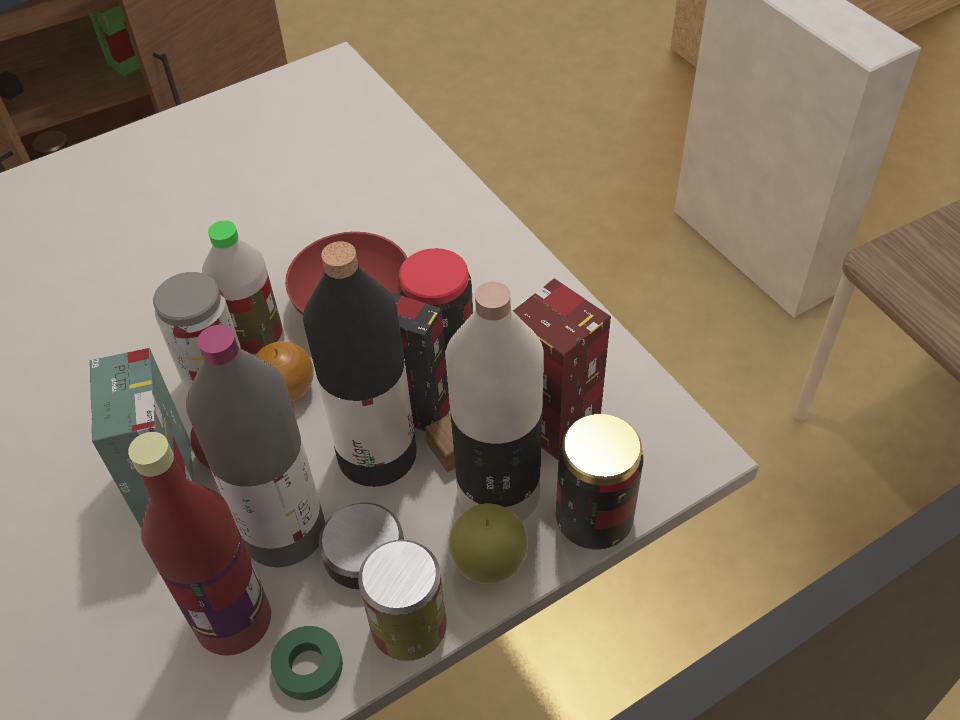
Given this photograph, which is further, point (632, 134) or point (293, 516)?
point (632, 134)

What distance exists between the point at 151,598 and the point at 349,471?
23.5 cm

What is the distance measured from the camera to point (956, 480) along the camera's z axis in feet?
6.799

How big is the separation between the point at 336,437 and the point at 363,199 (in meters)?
0.450

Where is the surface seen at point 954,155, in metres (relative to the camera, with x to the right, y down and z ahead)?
(1.226, -0.528, 2.683)

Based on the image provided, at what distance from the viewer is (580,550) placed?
106.5cm

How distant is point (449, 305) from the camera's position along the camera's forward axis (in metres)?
1.163

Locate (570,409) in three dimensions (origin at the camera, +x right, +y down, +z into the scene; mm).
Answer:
(94, 51, 1078)

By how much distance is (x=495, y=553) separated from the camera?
99.3 centimetres

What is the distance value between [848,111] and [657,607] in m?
0.984

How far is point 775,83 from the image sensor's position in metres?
2.059

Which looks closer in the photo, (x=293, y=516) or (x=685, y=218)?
(x=293, y=516)

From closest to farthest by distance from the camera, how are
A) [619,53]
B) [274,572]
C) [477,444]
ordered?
[477,444], [274,572], [619,53]

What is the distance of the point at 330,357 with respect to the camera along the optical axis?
0.954 m

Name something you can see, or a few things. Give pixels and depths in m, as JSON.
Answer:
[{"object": "jar", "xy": [598, 481], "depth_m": 0.965}, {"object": "can", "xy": [403, 599], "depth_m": 0.917}]

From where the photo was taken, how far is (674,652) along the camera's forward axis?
6.120 feet

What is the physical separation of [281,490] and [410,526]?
175 mm

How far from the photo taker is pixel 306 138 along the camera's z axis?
1494mm
